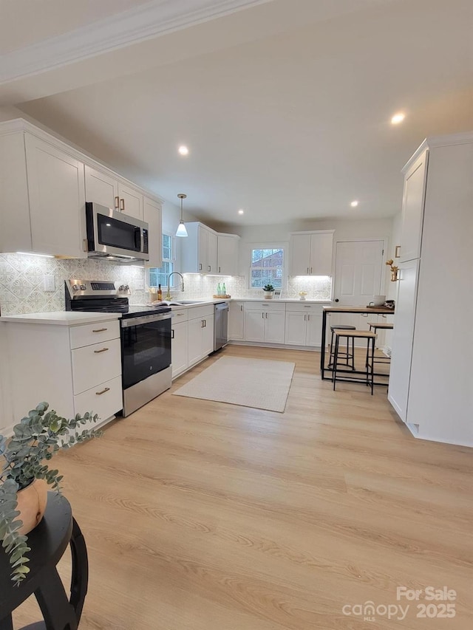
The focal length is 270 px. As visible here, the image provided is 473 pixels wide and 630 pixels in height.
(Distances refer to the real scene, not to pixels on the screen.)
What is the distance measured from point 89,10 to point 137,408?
2823 mm

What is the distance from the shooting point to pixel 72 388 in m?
1.92

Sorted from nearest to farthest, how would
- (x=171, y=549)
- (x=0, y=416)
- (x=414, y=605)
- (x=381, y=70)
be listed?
(x=414, y=605) → (x=171, y=549) → (x=381, y=70) → (x=0, y=416)

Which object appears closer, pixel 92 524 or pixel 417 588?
pixel 417 588

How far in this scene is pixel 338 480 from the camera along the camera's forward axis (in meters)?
1.69

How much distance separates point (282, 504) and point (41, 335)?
198 cm

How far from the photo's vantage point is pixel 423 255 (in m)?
2.04

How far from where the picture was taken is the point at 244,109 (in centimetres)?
210

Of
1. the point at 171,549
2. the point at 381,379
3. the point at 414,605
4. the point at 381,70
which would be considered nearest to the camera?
the point at 414,605

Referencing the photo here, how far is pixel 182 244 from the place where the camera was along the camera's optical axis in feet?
15.3

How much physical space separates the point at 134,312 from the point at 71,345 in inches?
27.1

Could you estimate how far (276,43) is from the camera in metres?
1.52

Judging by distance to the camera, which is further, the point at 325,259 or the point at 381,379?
the point at 325,259

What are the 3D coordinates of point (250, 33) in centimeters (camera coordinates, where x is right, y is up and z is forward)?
(7, 143, 135)

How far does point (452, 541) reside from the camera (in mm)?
1289

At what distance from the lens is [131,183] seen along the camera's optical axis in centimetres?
287

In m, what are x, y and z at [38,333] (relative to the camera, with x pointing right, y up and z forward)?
(-1.46, -0.14, 1.95)

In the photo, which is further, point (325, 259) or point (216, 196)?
point (325, 259)

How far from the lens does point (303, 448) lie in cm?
202

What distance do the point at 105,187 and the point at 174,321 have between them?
62.6 inches

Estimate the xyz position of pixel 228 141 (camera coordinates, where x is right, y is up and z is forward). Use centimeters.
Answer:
(-8, 167, 256)

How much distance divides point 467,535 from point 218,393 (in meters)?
2.18

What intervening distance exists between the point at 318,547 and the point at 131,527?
93cm
